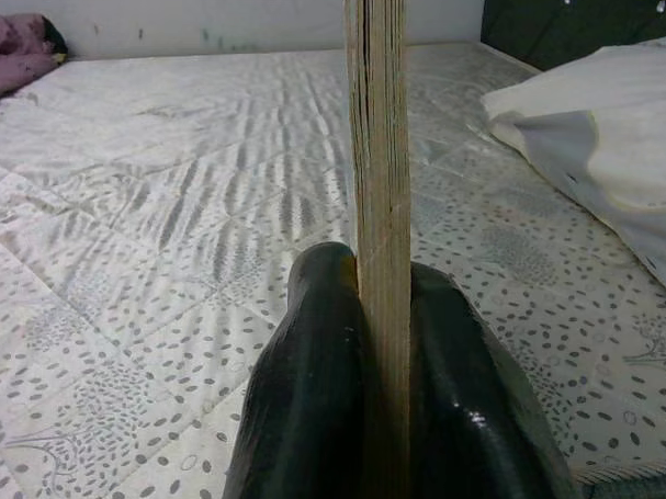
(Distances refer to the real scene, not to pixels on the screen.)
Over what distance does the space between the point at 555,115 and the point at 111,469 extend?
0.596m

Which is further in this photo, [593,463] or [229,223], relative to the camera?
[229,223]

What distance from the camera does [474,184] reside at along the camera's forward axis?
0.613 metres

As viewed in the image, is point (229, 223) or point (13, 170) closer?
point (229, 223)

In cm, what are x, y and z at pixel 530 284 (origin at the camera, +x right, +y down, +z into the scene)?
(19.3, 3.5, 43.1)

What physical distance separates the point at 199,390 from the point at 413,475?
302 millimetres

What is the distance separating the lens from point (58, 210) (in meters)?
0.578

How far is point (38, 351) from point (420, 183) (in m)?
0.471

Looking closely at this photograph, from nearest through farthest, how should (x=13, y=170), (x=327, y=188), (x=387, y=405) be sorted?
(x=387, y=405)
(x=327, y=188)
(x=13, y=170)

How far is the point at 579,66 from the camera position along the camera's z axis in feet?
2.029

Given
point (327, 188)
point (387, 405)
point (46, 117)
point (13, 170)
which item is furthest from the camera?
point (46, 117)

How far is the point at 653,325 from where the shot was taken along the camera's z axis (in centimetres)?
38.6

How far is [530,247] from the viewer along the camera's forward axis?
0.487 meters

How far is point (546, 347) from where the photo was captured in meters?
0.362

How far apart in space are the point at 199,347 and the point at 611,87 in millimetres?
546

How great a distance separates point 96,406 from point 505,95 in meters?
0.675

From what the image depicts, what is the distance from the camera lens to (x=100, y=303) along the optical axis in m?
0.420

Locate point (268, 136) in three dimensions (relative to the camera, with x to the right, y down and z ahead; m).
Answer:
(-0.111, -0.194, 0.762)

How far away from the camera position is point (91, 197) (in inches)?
23.72

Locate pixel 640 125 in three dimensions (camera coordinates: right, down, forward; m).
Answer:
(0.320, -0.129, 0.452)

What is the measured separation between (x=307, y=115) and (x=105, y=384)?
63.4 cm

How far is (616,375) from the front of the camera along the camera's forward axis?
33.8 centimetres

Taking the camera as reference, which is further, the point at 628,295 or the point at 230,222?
the point at 230,222
